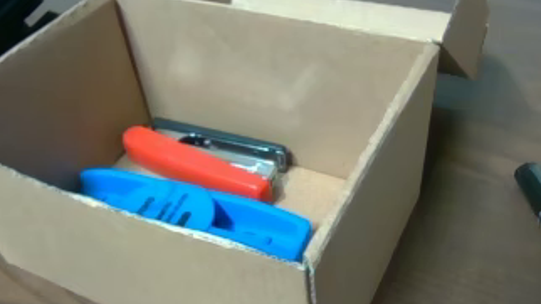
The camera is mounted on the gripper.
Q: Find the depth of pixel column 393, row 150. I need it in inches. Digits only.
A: 8.3
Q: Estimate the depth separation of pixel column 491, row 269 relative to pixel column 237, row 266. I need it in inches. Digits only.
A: 3.8
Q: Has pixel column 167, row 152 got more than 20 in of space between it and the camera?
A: no
